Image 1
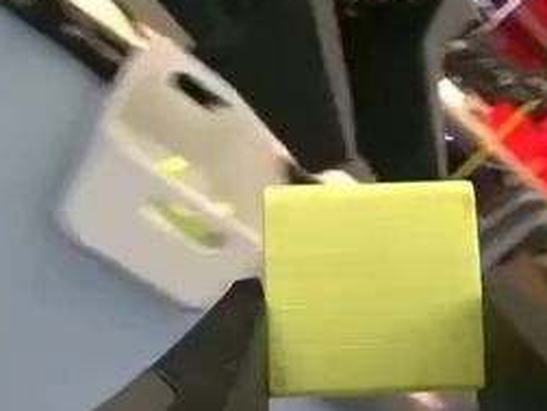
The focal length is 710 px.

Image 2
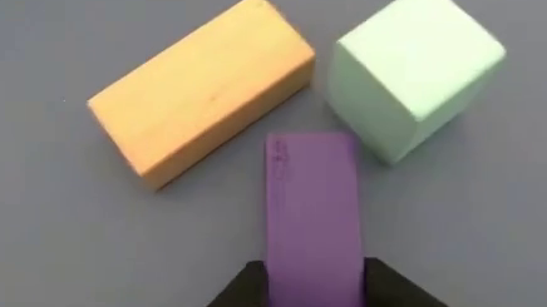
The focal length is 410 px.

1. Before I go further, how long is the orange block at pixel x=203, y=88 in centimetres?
5.7 cm
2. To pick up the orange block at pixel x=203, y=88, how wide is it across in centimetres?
3.0 cm
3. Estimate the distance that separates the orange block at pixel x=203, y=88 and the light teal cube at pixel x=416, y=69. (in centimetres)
5.4 cm
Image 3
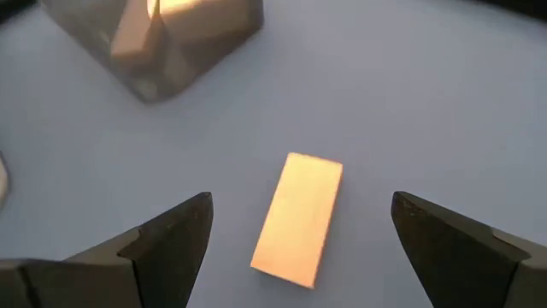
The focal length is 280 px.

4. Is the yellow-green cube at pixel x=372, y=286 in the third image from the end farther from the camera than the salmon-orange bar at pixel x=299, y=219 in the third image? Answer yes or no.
No
